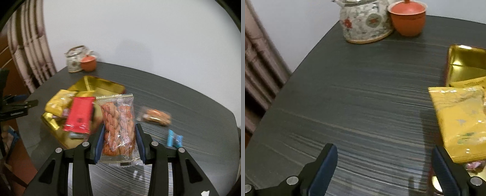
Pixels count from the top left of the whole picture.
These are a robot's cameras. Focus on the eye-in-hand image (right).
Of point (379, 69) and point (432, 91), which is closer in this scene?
point (432, 91)

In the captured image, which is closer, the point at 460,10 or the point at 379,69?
the point at 379,69

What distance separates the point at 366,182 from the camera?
19.8 centimetres

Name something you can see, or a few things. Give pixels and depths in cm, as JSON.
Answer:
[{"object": "yellow pouch", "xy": [466, 124], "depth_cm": 14.7}]

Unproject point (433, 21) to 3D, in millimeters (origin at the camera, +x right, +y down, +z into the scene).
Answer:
(180, -210, 403)

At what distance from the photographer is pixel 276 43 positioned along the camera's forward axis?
0.792 m

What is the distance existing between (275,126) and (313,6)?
1.518ft

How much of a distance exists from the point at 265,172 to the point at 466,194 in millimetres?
290

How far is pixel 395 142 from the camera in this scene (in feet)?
0.732

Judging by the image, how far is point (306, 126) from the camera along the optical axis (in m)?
0.274

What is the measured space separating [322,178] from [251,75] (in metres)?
0.875

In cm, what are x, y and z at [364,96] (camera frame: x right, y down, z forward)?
(-0.2, -0.3, 28.7)

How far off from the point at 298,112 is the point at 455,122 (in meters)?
0.259

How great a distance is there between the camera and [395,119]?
24.5 cm

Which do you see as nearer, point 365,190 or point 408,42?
point 365,190

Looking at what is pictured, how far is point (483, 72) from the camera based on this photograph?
25.6 cm

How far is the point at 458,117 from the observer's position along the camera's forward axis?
0.510 feet

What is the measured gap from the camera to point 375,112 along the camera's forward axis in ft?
0.856
